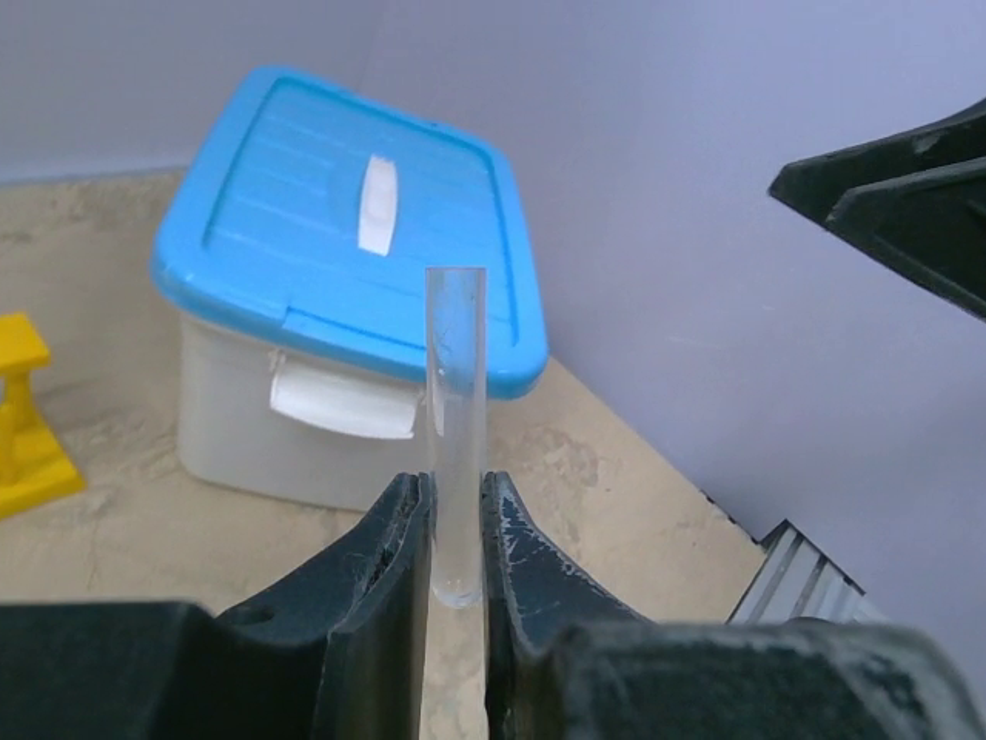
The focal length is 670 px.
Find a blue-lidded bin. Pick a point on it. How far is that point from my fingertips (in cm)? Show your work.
Where the fingertips would meet: at (458, 484), depth: about 14.8 cm
Blue-lidded bin: at (339, 196), depth: about 45.5 cm
Ahead = object depth - fingertip depth = 45.5 - 14.8 = 30.7 cm
Right of the fingertips: about -9.7 cm
Down from the fingertips: about -14.8 cm
Total distance = sqrt(ahead^2 + right^2 + down^2) = sqrt(30.7^2 + (-9.7)^2 + (-14.8)^2) = 35.4 cm
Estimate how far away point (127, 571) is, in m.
0.406
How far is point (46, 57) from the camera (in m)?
0.574
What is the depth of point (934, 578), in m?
0.615
